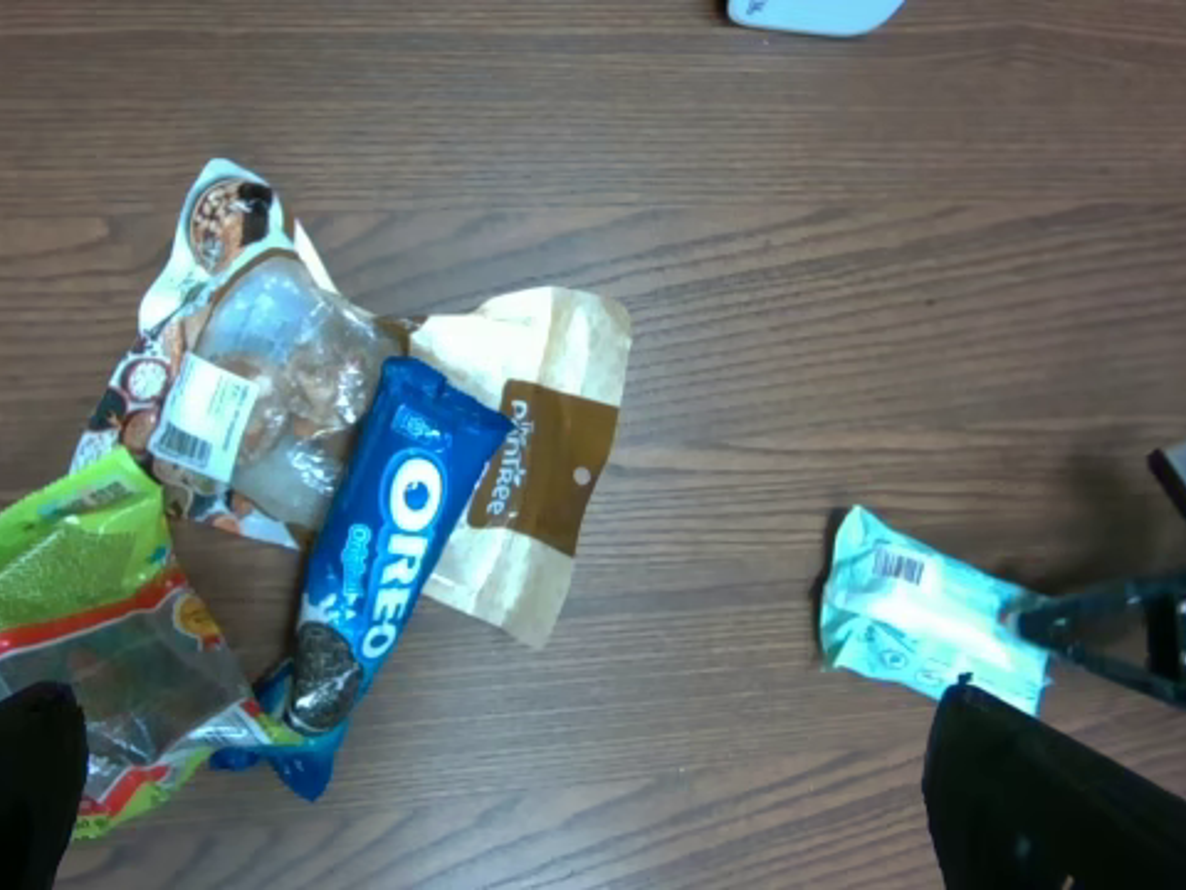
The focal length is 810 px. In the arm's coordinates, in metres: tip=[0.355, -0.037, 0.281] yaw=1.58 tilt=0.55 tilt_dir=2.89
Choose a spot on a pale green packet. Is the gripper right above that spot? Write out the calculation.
Pale green packet: pixel (917, 606)
Spot straight below the gripper: (399, 571)
Offset right in the image ≈ 0.250 m
Offset up in the image ≈ -0.019 m
Image right, in the arm's axes = (cos(yaw), sin(yaw)) = (cos(1.58), sin(1.58)) = (-0.009, 1.000)
Image up, in the arm's axes = (-sin(yaw), cos(yaw)) = (-1.000, -0.009)
Move = offset right × image right + offset up × image up = 0.250 × (-0.009, 1.000) + (-0.019) × (-1.000, -0.009) = (0.017, 0.250) m
Goal = tip + move = (0.355, -0.037) + (0.017, 0.250) = (0.372, 0.213) m
Distance to move = √(0.017² + 0.250²) = 0.251 m
Lined up (within 0.02 m)? 0.251 ≥ 0.02, so no
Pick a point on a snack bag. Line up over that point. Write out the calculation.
Snack bag: pixel (60, 604)
Spot straight below the gripper: (399, 571)
Offset right in the image ≈ -0.131 m
Offset up in the image ≈ -0.014 m
Image right, in the arm's axes = (cos(yaw), sin(yaw)) = (cos(1.58), sin(1.58)) = (-0.009, 1.000)
Image up, in the arm's axes = (-sin(yaw), cos(yaw)) = (-1.000, -0.009)
Move = offset right × image right + offset up × image up = -0.131 × (-0.009, 1.000) + (-0.014) × (-1.000, -0.009) = (0.015, -0.131) m
Goal = tip + move = (0.355, -0.037) + (0.015, -0.131) = (0.370, -0.168) m
Distance to move = √(0.015² + (-0.131)²) = 0.132 m
Lined up before the move (within 0.02 m)? 0.132 ≥ 0.02, so no
